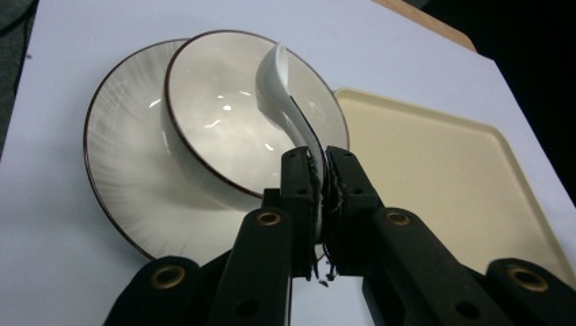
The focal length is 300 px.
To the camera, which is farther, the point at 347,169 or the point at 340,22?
the point at 340,22

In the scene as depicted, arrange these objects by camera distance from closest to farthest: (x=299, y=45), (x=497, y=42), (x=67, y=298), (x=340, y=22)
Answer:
1. (x=67, y=298)
2. (x=299, y=45)
3. (x=340, y=22)
4. (x=497, y=42)

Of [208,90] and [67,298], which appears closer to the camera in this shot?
[67,298]

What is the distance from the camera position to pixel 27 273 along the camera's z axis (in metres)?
0.14

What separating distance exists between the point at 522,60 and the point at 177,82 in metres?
1.31

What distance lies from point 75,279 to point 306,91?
0.568 feet

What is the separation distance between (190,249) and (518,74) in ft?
4.26

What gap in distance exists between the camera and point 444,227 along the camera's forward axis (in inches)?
12.78

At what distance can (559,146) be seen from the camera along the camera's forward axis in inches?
35.78

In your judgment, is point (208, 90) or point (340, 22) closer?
point (208, 90)

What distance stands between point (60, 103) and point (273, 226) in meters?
0.18

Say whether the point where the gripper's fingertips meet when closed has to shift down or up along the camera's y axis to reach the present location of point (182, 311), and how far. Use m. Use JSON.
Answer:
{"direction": "down", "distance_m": 0.018}

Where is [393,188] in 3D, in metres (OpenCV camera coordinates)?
(0.109, 0.026, 0.306)

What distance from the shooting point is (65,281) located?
5.82 inches

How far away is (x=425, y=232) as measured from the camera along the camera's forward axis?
2.65 inches

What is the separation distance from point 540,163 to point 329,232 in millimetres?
662

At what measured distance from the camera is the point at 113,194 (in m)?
0.15

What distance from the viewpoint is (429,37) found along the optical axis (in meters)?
0.55

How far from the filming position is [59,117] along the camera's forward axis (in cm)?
17.7

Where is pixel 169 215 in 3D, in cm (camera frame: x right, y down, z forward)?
(-7.1, 3.1, 17.4)

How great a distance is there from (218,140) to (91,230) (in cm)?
9.3

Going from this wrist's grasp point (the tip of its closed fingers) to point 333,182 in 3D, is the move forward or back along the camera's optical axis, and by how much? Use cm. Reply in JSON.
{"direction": "back", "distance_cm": 2.2}

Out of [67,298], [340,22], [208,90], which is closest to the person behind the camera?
[67,298]

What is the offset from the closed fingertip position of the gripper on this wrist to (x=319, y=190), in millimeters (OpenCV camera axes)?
(0, 1, -22)

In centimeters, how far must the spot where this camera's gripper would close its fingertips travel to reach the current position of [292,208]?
3.6

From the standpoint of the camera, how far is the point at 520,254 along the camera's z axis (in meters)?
0.38

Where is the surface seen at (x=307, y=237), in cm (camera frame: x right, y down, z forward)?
(0.5, 2.0, 7.9)
